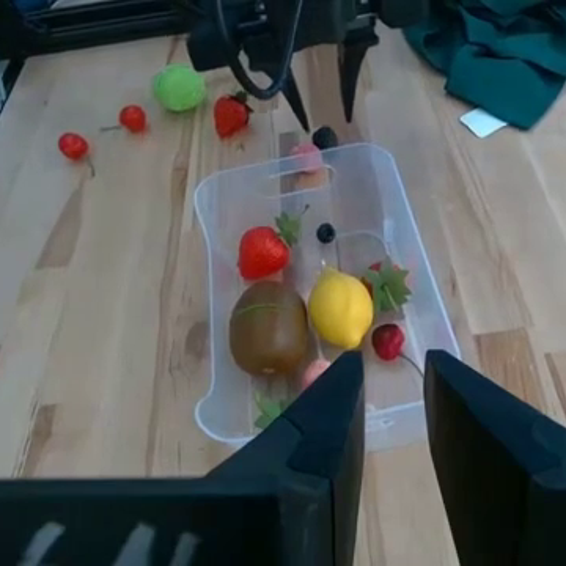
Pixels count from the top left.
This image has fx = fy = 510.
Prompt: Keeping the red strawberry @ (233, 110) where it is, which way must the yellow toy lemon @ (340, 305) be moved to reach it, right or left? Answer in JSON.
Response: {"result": "left"}

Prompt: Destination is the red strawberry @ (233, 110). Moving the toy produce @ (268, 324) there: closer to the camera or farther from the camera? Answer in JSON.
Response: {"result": "farther"}

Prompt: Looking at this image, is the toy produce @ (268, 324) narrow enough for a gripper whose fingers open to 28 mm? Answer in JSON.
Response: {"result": false}

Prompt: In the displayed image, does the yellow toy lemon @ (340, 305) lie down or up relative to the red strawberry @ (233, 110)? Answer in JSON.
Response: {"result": "down"}

